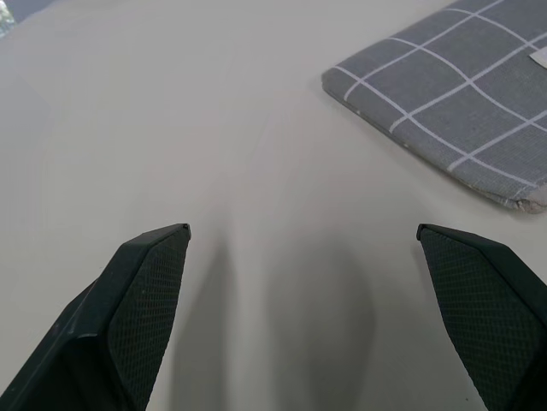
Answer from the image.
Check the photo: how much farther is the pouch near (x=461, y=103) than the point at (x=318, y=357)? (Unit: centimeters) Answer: 5.2 centimeters
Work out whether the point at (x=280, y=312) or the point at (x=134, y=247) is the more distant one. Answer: The point at (x=280, y=312)
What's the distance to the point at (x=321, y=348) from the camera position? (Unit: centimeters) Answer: 10.5 centimeters
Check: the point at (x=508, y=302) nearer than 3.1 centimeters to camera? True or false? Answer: False
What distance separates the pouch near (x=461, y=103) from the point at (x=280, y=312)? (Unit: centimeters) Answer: 12.8 centimeters
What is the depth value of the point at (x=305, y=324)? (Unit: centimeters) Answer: 10.9 centimeters
